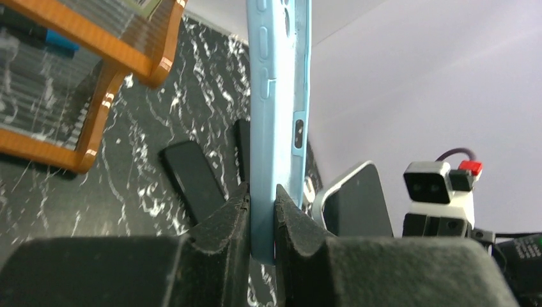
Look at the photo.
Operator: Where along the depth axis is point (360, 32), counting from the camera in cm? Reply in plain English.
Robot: Point (360, 32) sits about 77.6cm away.
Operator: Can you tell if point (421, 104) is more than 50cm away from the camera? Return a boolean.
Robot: true
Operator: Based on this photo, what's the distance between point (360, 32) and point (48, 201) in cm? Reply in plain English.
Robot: Just about 80.0cm.
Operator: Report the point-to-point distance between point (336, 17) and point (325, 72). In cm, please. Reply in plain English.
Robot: About 15.3cm.
